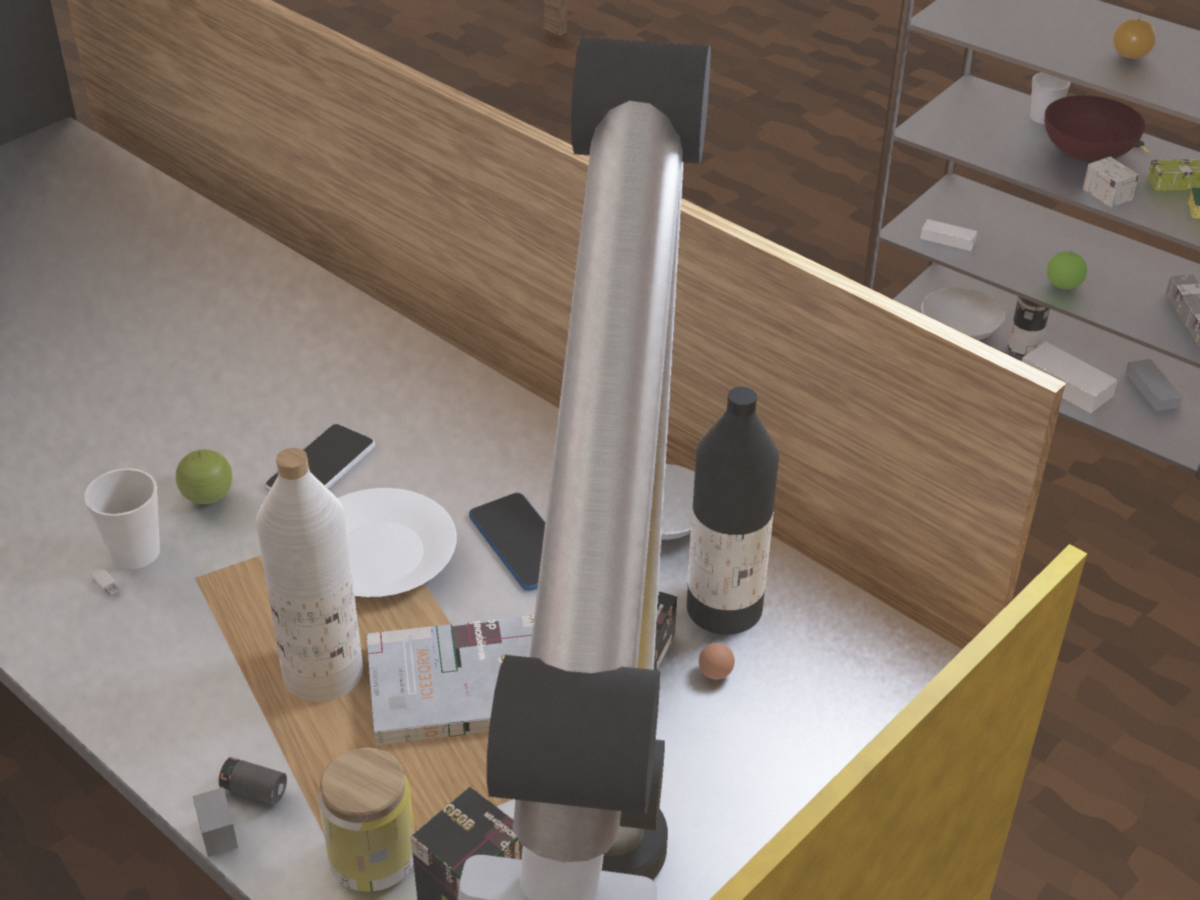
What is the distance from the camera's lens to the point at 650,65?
116.6 cm

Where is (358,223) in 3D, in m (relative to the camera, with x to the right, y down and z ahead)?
(-0.349, -0.327, 2.379)

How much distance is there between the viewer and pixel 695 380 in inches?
79.69

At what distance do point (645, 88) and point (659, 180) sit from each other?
0.073 m

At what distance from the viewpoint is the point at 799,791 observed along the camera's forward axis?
5.563 feet

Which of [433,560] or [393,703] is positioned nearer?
[393,703]

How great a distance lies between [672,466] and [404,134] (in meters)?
0.588

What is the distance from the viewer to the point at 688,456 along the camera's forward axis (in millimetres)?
2108

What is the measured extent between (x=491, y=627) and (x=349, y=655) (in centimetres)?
16.7

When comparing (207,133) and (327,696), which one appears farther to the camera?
(207,133)

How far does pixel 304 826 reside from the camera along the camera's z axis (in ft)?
5.433

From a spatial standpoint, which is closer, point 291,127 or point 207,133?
point 291,127

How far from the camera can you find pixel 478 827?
1425 mm

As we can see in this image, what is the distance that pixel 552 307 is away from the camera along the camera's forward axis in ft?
7.067

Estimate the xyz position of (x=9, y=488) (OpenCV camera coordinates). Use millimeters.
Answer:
(-730, 48, 2035)

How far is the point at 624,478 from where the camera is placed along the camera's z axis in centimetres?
103.0

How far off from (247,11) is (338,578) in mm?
1002
